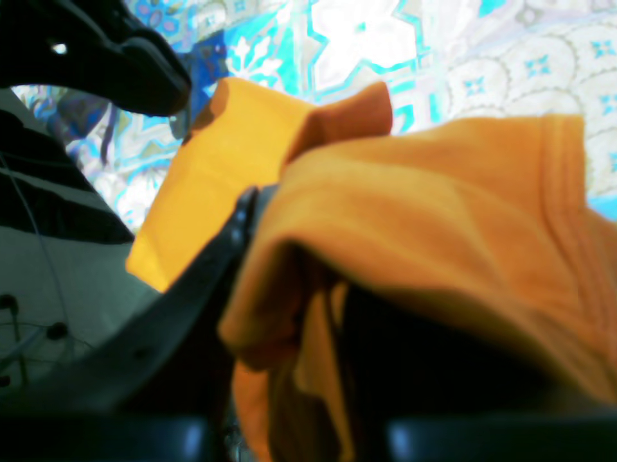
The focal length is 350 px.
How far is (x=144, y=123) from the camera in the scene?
28.4 centimetres

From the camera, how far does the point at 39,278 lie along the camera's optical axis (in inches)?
52.05

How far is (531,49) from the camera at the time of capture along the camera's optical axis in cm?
19.3

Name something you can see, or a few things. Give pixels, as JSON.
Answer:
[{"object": "T-shirt", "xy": [457, 212]}]

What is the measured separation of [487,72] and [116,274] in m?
1.254

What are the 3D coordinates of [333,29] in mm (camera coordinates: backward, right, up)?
(-237, 16, 135)

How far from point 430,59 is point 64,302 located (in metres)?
1.480

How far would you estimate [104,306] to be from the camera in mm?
1186

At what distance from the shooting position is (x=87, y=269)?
1.228m

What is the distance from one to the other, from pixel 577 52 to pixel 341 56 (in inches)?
5.00

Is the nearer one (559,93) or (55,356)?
(559,93)

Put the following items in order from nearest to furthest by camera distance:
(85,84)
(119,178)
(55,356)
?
(85,84) → (119,178) → (55,356)

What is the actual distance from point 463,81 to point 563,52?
4.7cm

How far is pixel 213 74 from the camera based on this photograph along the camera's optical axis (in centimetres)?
26.7

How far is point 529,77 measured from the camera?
192 mm

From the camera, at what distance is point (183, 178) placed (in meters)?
0.243

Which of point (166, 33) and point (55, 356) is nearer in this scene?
point (166, 33)

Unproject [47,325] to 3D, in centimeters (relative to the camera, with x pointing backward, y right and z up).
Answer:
(-127.3, -98.9, -35.9)
